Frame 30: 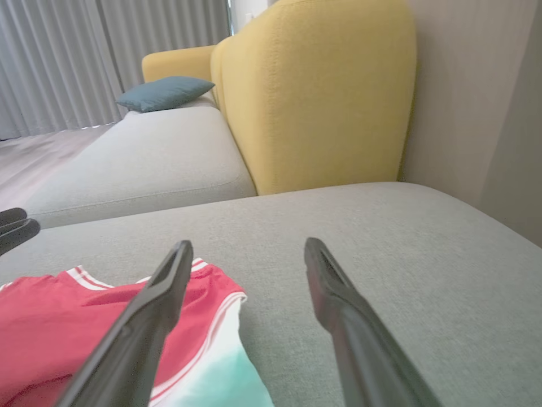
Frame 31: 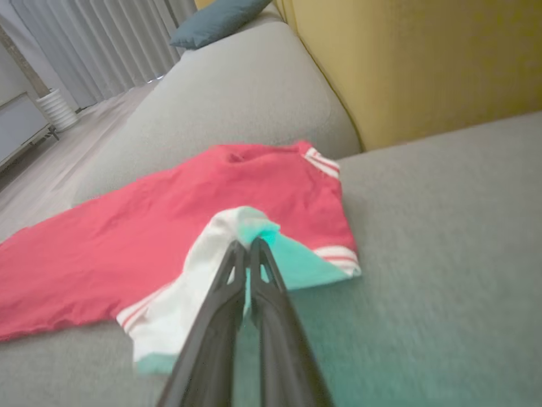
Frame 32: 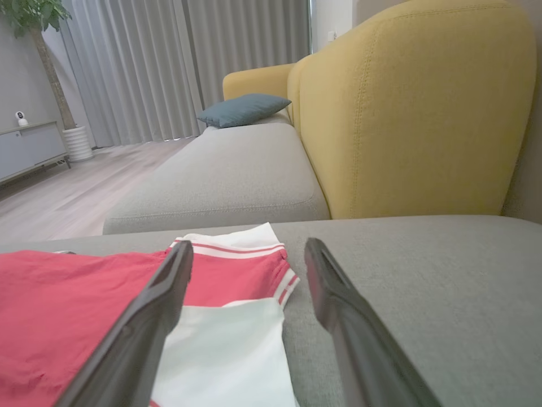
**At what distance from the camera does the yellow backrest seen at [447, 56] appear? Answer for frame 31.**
Approx. 323 mm.

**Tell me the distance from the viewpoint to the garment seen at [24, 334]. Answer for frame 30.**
Approx. 189 mm.

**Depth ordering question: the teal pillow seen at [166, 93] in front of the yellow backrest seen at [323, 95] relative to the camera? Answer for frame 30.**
Nope.

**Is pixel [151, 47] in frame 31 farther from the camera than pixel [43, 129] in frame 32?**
Yep.

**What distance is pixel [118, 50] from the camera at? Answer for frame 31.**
Approx. 3216 mm.

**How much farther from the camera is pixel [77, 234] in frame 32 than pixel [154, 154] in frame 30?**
583 mm.

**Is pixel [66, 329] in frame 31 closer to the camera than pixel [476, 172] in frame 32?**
Yep.

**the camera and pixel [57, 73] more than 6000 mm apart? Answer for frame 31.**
Nope.

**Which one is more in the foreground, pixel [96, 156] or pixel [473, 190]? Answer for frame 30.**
Pixel [473, 190].

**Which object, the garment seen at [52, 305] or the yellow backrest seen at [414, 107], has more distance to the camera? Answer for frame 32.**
The yellow backrest.

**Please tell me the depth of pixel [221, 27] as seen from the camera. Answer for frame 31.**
Approx. 1337 mm.

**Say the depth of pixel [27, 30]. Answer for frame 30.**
Approx. 2860 mm.

